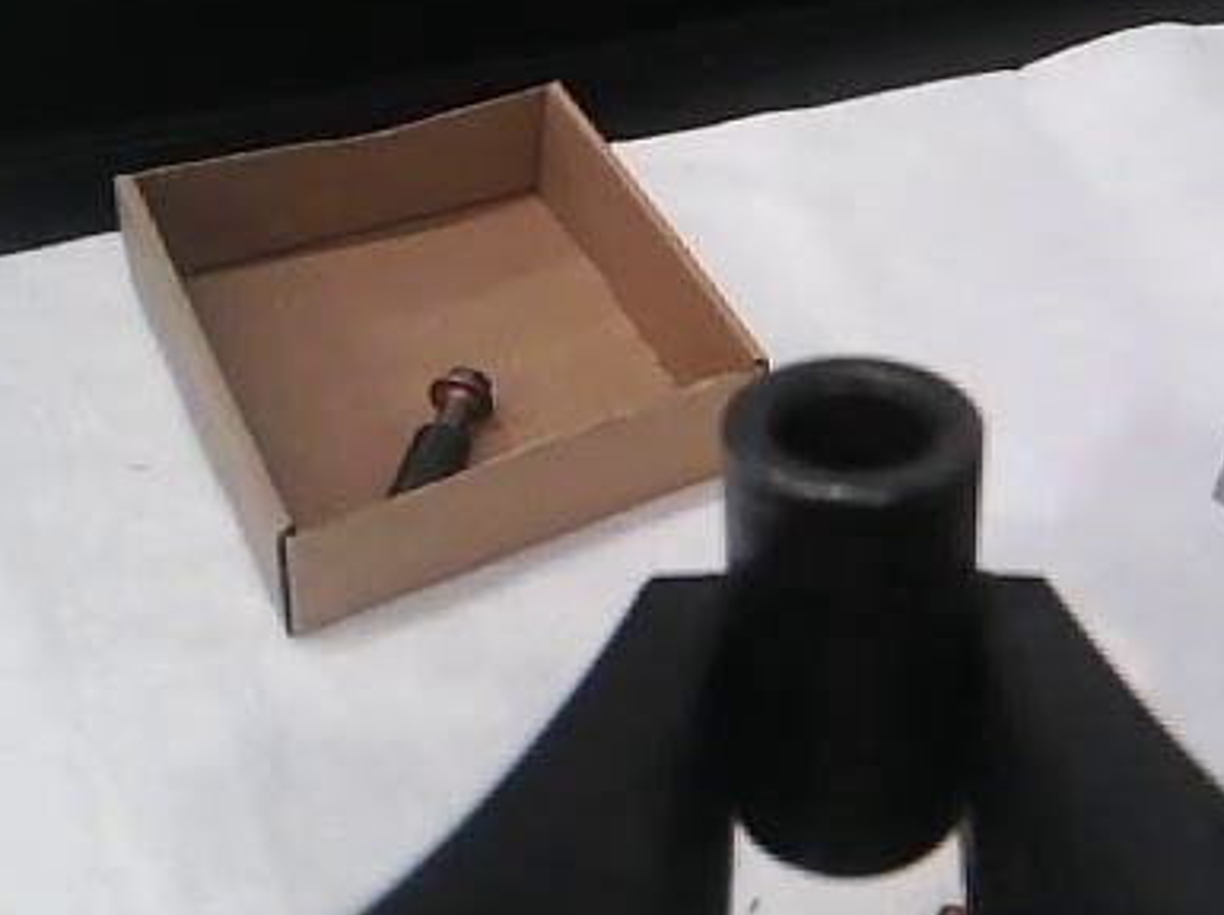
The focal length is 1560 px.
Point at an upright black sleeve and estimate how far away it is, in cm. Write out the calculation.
Location: (853, 637)
Opposite edges: (830, 874), (866, 357)
Span in pixels = sqrt((866 - 830)^2 + (874 - 357)^2) = 518 px
Actual span ≈ 3.7 cm
Depth = focal length * actual span / span in pixels = 1560 * 3.7 / 518 = 11.1 cm
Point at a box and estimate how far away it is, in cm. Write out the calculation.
Location: (497, 513)
Opposite edges: (207, 409), (674, 232)
Span in pixels = sqrt((674 - 207)^2 + (409 - 232)^2) = 499 px
Actual span ≈ 15.2 cm
Depth = focal length * actual span / span in pixels = 1560 * 15.2 / 499 = 47.5 cm
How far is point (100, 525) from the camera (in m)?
0.451
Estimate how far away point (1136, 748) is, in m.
0.089
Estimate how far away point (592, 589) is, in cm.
46.3
